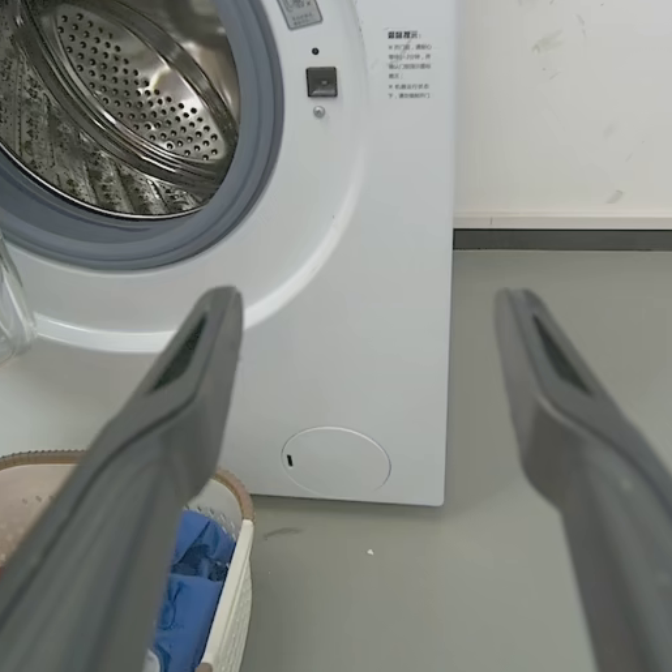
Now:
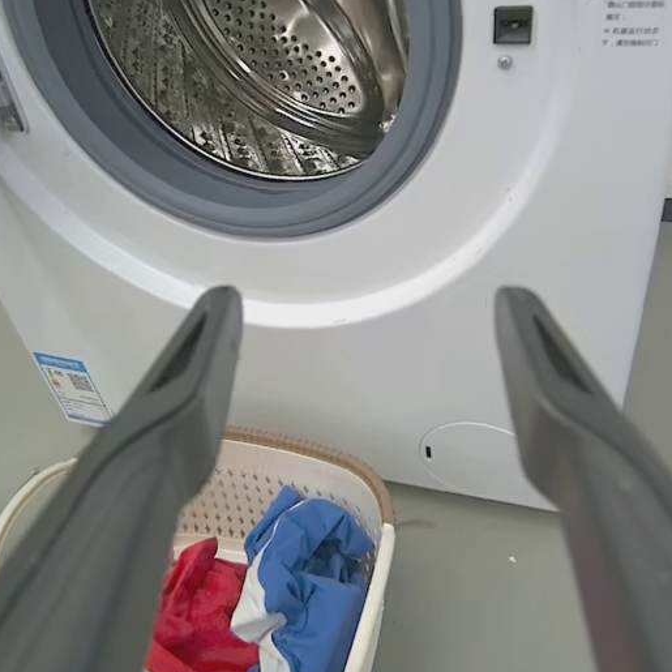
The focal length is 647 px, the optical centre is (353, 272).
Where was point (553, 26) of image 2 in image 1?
[353, 83]
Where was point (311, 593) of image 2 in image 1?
[178, 590]
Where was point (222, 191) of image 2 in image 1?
[87, 230]
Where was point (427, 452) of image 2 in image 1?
[288, 460]
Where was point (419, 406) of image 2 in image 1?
[277, 417]
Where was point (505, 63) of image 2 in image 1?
[319, 112]
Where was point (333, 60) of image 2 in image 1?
[195, 112]
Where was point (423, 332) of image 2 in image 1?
[274, 346]
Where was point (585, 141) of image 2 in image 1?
[386, 175]
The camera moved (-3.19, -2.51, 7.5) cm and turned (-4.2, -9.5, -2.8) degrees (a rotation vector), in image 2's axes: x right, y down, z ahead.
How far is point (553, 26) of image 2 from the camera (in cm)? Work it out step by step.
In image 1: (353, 83)
Lens distortion: small
Corrected for the turn = (353, 83) rotated by (4.2, 9.5, 2.8) degrees = (474, 30)
Parallax in x = 474 - 553 = -79 px
Pixels from centre = 474 - 353 = 121 px
Depth = (focal length * move right - pixels from centre * move ahead) / parallax = (647 * (-3.19) - 121 * 7.5) / (-79) = (-2063.93 - 907.5) / (-79) = -2971.43 / (-79) = 37.6 cm
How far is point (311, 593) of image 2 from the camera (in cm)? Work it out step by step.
In image 1: (178, 590)
Lens distortion: small
Corrected for the turn = (178, 590) rotated by (4.2, 9.5, 2.8) degrees = (280, 519)
Parallax in y = 519 - 593 = -74 px
Pixels from centre = 519 - 272 = 247 px
Depth = (focal length * move down - pixels from centre * move ahead) / parallax = (647 * (-2.51) - 247 * 7.5) / (-74) = (-1623.97 - 1852.5) / (-74) = -3476.47 / (-74) = 47.0 cm
